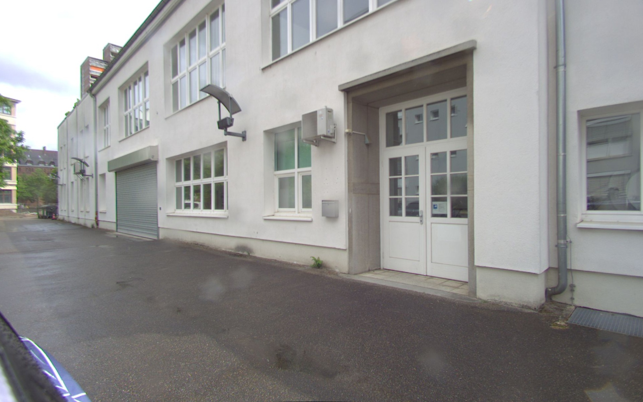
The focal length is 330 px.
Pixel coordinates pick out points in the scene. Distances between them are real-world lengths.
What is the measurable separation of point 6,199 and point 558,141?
84755 millimetres

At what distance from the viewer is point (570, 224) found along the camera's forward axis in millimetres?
4245

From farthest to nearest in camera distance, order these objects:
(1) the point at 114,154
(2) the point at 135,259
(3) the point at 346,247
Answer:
1. (1) the point at 114,154
2. (2) the point at 135,259
3. (3) the point at 346,247

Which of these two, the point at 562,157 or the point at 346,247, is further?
the point at 346,247

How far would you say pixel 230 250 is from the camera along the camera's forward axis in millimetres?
9509

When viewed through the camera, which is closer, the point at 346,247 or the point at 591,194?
the point at 591,194

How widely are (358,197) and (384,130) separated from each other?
4.85ft

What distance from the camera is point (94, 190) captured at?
21.4 metres

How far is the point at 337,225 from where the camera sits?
6.54 metres

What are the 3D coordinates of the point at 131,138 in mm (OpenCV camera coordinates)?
(-8898, -2866, 16077)

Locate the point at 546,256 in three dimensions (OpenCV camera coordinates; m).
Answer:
(2.80, 0.67, 4.07)

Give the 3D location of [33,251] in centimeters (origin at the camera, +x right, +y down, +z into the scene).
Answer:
(-862, 153, 1020)

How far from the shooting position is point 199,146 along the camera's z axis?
1078 cm

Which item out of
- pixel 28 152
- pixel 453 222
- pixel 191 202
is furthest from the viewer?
pixel 28 152

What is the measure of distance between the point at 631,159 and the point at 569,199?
4.52 meters

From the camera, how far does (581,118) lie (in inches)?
167

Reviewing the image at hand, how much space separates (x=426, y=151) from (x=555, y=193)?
2.15 m

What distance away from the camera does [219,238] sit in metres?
10.0

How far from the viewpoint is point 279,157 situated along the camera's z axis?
8.76 metres

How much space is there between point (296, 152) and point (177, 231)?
646 cm

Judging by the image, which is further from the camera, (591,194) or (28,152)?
(28,152)

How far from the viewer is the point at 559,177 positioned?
4.45 meters

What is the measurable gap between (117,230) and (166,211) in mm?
7186
